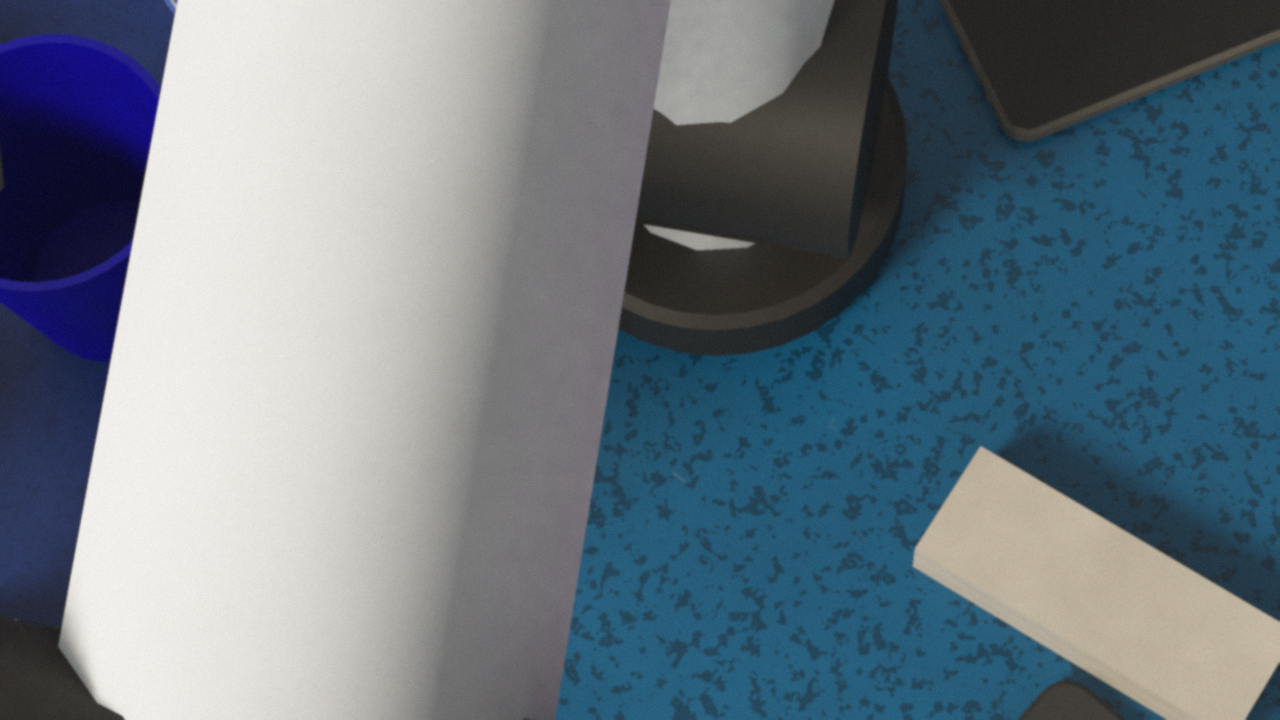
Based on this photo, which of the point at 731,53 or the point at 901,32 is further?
the point at 901,32

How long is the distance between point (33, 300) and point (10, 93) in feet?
0.261

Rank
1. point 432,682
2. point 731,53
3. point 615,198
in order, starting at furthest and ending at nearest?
point 731,53 → point 615,198 → point 432,682

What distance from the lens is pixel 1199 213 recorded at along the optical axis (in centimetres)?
106.5

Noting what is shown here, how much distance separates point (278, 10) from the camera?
0.445 m

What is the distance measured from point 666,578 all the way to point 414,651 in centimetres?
60.2

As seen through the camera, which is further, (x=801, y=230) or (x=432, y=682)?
(x=801, y=230)

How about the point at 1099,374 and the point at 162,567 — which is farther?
the point at 1099,374

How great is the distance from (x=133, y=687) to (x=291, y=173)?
78mm

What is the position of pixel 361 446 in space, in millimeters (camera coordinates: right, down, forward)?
(-40, 12, 431)

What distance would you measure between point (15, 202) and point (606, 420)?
22.0 cm

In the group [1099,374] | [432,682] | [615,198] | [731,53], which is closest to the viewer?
[432,682]

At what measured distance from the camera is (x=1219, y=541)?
102.5 cm

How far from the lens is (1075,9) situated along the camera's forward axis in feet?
3.556

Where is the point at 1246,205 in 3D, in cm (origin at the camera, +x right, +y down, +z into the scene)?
(21.5, -5.5, 106.4)

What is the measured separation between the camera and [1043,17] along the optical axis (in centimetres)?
108.3

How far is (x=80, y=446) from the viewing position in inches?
41.67

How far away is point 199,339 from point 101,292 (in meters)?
0.550

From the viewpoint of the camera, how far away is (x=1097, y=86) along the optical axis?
1.074 m

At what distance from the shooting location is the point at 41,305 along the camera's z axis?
0.981 m

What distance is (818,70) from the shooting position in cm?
93.8

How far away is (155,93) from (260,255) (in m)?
0.557

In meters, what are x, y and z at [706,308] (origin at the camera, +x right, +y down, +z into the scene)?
(0.023, -0.018, 1.026)
